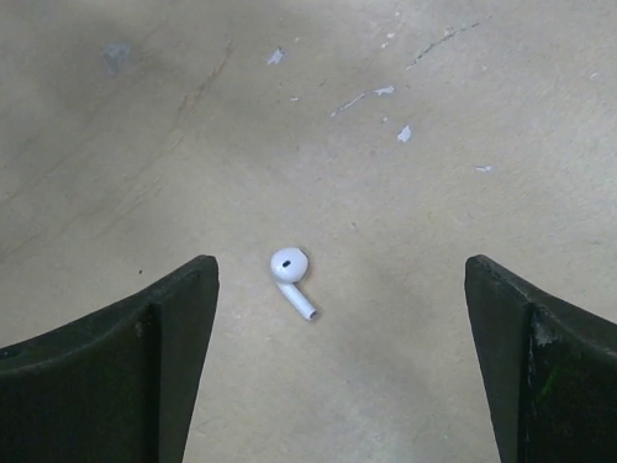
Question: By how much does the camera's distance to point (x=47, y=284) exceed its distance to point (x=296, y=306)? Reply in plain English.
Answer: Looks like 4.0 cm.

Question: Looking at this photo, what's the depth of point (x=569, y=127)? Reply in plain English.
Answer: I'd estimate 19.2 cm.

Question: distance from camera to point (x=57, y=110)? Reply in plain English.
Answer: 25.5 cm.

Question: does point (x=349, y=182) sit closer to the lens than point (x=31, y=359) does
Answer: No.

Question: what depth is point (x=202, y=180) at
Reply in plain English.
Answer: Somewhere near 23.4 cm.

